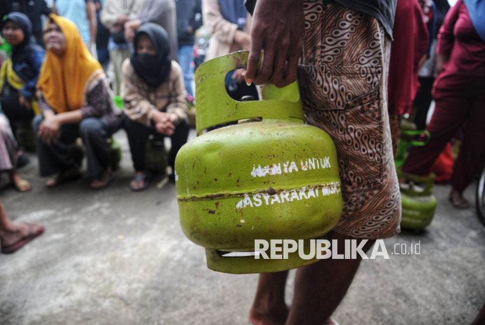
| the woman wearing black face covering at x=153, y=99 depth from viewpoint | 1.78 meters |
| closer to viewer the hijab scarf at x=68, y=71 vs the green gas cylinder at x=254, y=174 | the green gas cylinder |
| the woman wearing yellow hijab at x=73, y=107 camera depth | 1.78 meters |
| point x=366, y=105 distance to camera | 0.67 meters |
